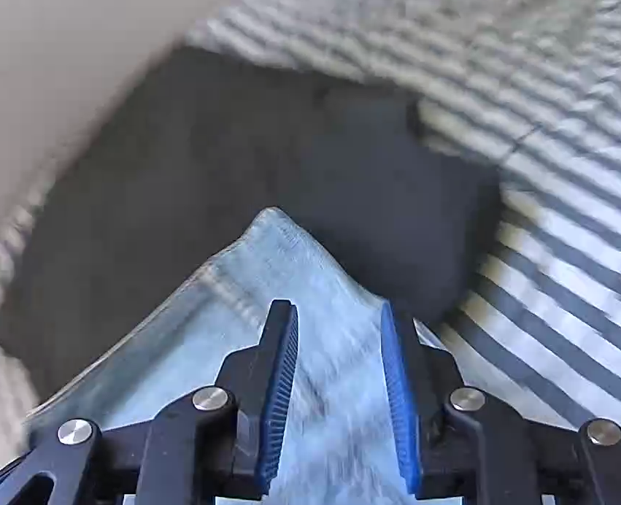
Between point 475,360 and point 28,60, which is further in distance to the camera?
point 28,60

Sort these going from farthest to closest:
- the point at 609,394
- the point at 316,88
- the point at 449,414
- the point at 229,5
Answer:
1. the point at 229,5
2. the point at 316,88
3. the point at 609,394
4. the point at 449,414

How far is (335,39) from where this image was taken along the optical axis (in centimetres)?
33.3

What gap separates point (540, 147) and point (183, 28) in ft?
1.129

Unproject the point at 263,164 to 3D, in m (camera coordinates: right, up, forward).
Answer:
(-0.027, 0.049, 0.248)

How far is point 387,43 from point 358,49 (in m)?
0.023

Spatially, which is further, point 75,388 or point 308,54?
point 308,54

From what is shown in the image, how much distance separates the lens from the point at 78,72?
348mm

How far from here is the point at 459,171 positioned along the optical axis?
8.22 inches

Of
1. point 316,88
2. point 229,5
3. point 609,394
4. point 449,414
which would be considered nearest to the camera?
point 449,414

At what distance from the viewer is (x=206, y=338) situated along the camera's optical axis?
0.677 ft

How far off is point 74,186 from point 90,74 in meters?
0.145

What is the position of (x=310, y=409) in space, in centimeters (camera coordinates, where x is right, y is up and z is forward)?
(-0.1, -6.4, 17.7)

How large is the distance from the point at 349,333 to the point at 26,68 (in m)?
0.348

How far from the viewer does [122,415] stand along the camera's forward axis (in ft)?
0.673

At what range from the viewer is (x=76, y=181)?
282mm

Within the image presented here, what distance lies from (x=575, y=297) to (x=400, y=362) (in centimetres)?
15.2

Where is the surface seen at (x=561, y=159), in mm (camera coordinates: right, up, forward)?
(146, 51, 229)

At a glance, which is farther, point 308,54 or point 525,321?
point 308,54

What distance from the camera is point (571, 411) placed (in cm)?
17.3

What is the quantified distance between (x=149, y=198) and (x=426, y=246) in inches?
6.37

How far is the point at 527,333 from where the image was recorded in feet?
0.646

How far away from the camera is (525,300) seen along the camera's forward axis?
0.204 metres
